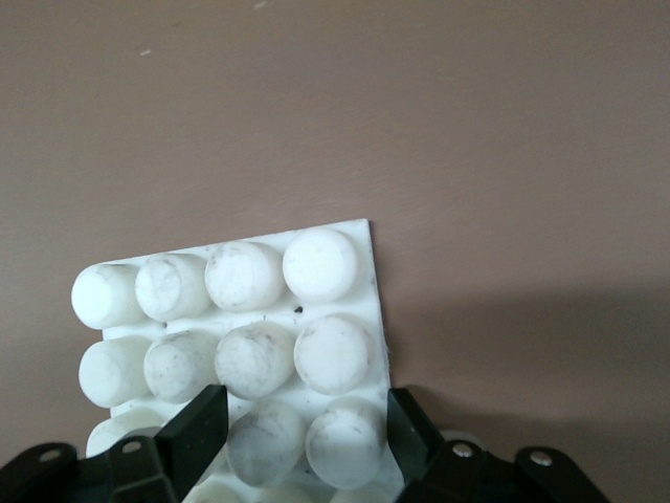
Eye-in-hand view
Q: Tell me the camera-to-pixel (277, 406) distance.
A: 0.152 m.
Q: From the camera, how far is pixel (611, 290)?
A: 0.140 m.
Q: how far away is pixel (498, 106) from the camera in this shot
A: 0.152 m.
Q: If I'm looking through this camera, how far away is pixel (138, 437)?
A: 0.109 m.
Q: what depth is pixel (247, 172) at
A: 0.179 m.
